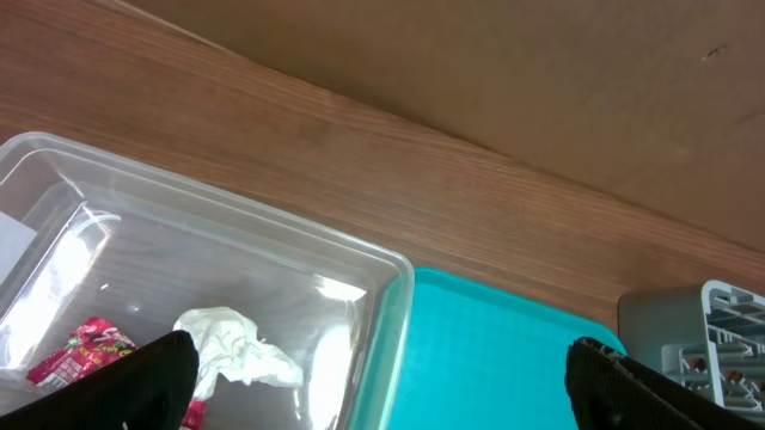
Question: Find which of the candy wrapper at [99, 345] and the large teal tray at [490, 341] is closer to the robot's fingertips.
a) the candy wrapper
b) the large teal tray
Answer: a

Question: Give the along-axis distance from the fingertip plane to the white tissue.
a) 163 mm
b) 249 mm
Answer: a

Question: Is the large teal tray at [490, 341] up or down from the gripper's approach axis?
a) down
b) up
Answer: a

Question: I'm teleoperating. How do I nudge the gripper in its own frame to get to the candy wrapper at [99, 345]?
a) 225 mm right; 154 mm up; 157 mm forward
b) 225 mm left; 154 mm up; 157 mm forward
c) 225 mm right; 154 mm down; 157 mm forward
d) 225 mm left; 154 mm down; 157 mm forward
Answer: d

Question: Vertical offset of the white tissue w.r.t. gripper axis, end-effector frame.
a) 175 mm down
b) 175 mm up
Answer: a

